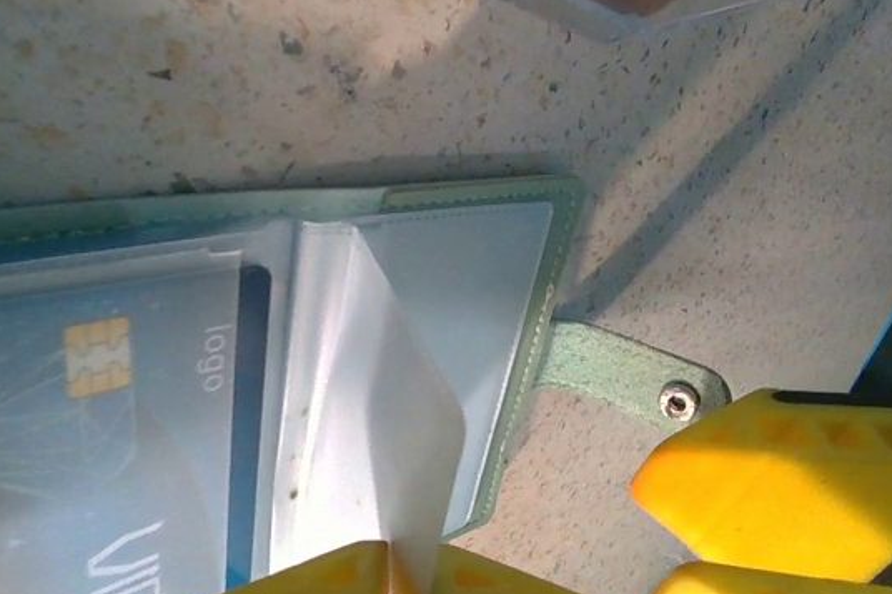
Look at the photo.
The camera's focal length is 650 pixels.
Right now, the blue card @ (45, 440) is 0.05 meters from the gripper tips.
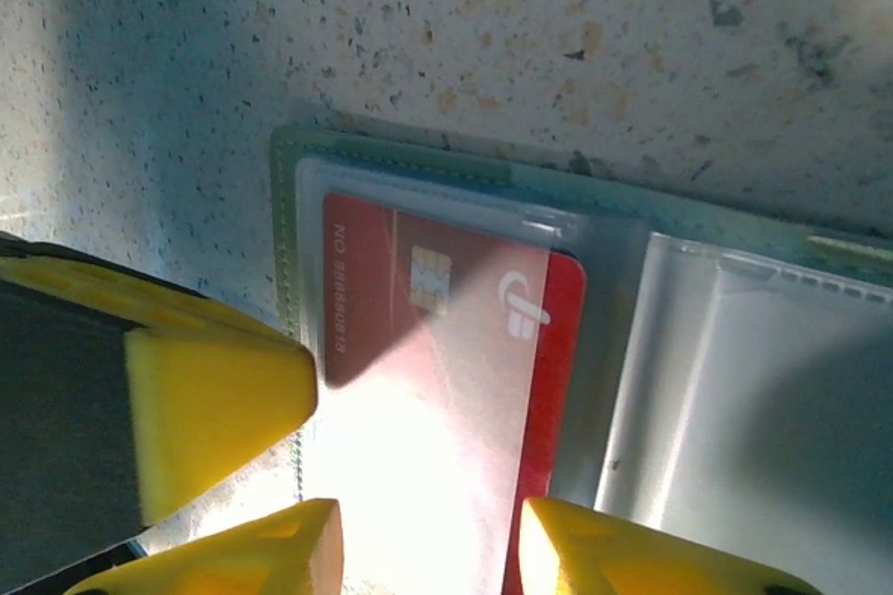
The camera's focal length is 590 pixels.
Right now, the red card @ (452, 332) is 0.03 meters from the gripper tips.
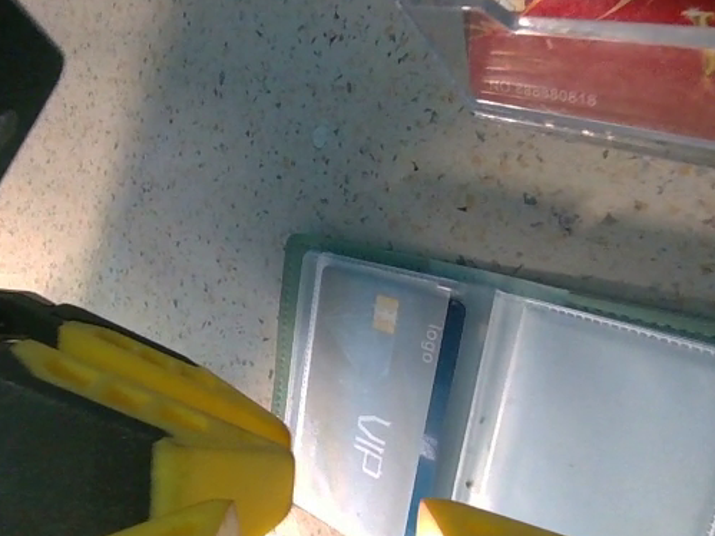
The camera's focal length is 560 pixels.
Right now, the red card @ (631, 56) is 0.10 meters from the gripper tips.
